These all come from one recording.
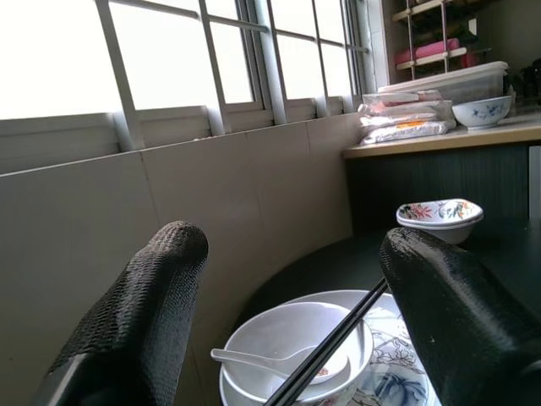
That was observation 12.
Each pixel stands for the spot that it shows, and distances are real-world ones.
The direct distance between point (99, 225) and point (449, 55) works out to 1173 millimeters.
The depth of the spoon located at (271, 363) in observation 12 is 338 millimeters.
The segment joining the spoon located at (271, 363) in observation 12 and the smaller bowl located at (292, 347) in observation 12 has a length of 35 millimeters.
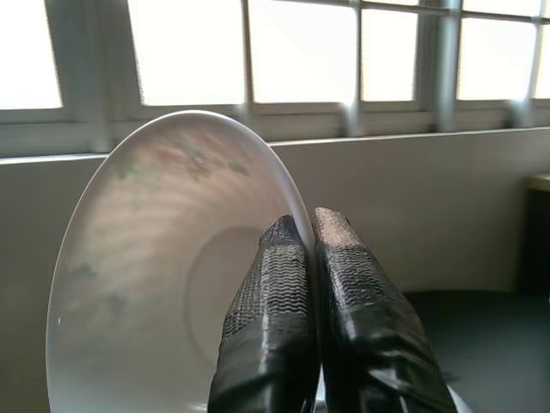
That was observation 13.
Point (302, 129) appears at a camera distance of 556 millimeters.
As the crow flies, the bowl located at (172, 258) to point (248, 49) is 404 millimeters.
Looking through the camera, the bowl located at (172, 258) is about 173 millimeters away.
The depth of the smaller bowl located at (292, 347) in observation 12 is 366 millimeters.
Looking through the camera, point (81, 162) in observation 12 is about 350 millimeters away.
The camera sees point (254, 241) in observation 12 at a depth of 575 millimeters.
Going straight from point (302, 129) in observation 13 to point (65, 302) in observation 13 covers 452 millimeters.
